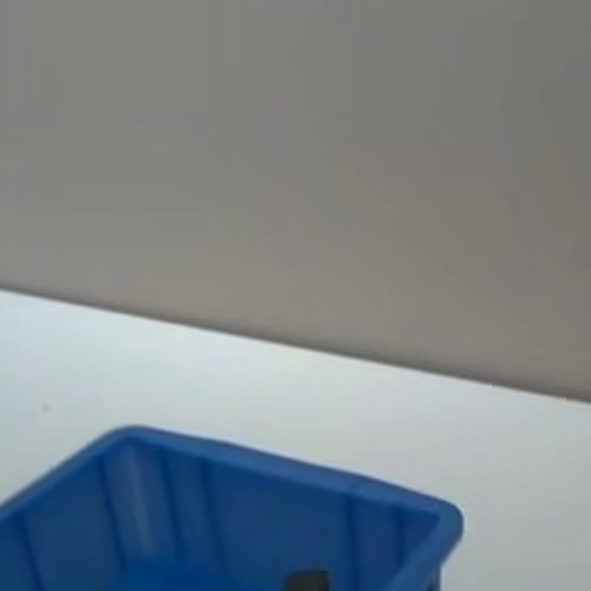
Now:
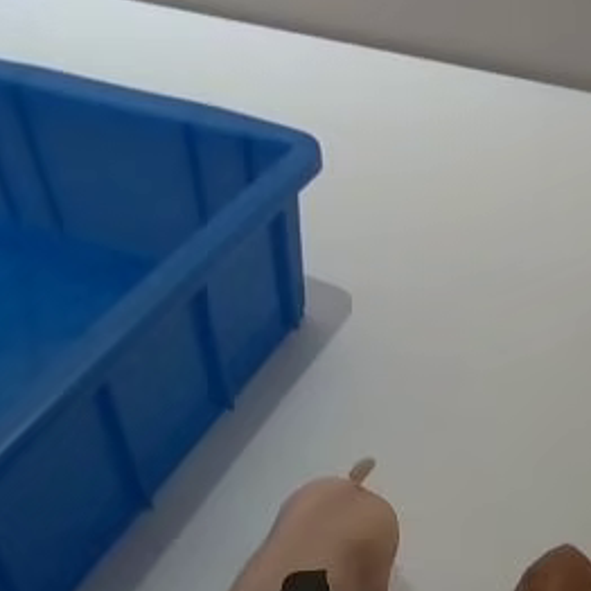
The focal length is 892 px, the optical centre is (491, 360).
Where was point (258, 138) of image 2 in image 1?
[409, 508]
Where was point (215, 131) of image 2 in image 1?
[372, 500]
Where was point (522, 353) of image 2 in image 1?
out of view
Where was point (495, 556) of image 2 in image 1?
out of view
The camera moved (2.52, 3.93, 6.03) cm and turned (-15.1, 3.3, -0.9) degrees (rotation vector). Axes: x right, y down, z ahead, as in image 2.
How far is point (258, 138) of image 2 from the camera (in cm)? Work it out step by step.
Match in image 1: (409, 508)
Lens distortion: small
Corrected for the turn = (409, 508) rotated by (15.1, -3.3, 0.9) degrees = (357, 270)
Shift in y = 270 − 138 = 132 px
Pixels from centre = 270 − 360 = -90 px
Depth = (focal length × move down − pixels from centre × move ahead) / shift = (892 × 3.93 − (-90) × 6.03) / 132 = (3505.56 − (-542.7)) / 132 = 4048.26 / 132 = 30.7 cm
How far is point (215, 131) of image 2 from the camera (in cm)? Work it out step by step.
Match in image 1: (372, 500)
Lens distortion: small
Corrected for the turn = (372, 500) rotated by (15.1, -3.3, 0.9) degrees = (320, 261)
Shift in y = 261 − 131 = 130 px
Pixels from centre = 261 − 360 = -99 px
Depth = (focal length × move down − pixels from centre × move ahead) / shift = (892 × 3.93 − (-99) × 6.03) / 130 = (3505.56 − (-596.97)) / 130 = 4102.53 / 130 = 31.6 cm
